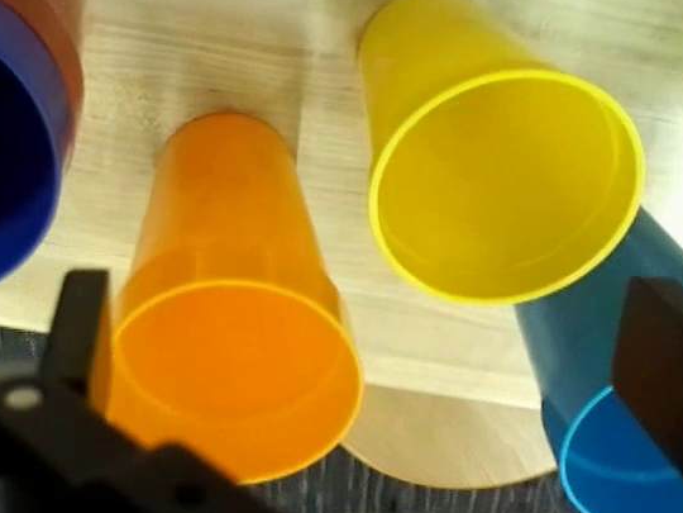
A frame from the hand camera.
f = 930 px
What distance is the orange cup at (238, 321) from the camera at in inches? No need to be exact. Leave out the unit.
14

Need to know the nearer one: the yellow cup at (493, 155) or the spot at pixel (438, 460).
yellow cup at (493, 155)

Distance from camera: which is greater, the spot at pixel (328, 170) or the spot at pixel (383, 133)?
spot at pixel (328, 170)

